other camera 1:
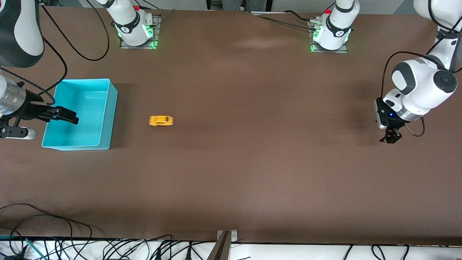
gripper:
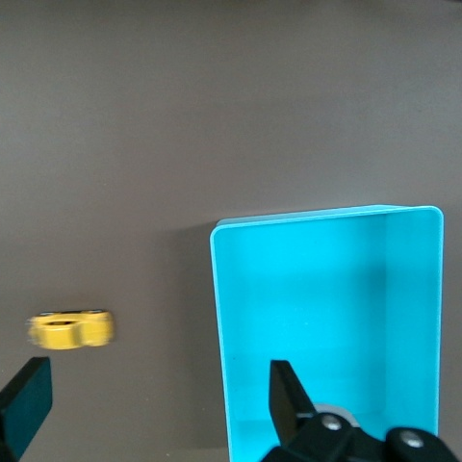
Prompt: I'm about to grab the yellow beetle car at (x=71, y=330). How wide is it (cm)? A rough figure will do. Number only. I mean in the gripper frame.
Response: 5

